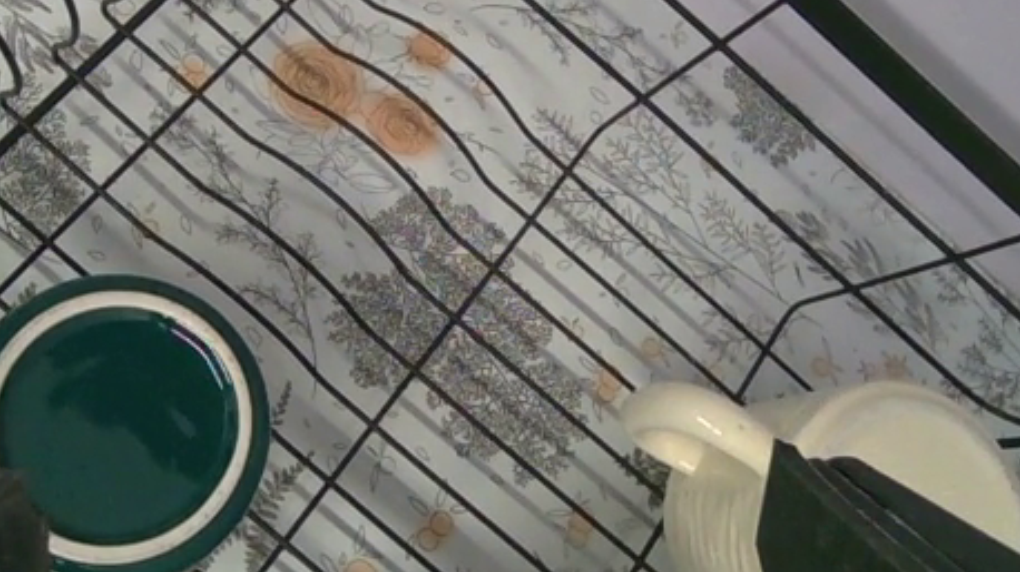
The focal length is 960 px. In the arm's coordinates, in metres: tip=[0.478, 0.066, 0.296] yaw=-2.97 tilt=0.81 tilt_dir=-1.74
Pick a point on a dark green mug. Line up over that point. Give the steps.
Dark green mug: pixel (108, 401)
Where the gripper would land: (218, 498)
Offset right in the image: about -0.029 m
Offset up in the image: about 0.023 m
Image right, in the arm's axes = (cos(yaw), sin(yaw)) = (cos(-2.97), sin(-2.97)) = (-0.985, -0.171)
Image up, in the arm's axes = (-sin(yaw), cos(yaw)) = (0.171, -0.985)
Move = offset right * image right + offset up * image up = -0.029 * (-0.985, -0.171) + 0.023 * (0.171, -0.985) = (0.032, -0.018) m
Target = tip + move = (0.478, 0.066) + (0.032, -0.018) = (0.510, 0.048) m
Length of the move = sqrt(0.032^2 + (-0.018)^2) = 0.037 m
Lined up to begin with (within 0.02 m)? 0.037 >= 0.02, so no
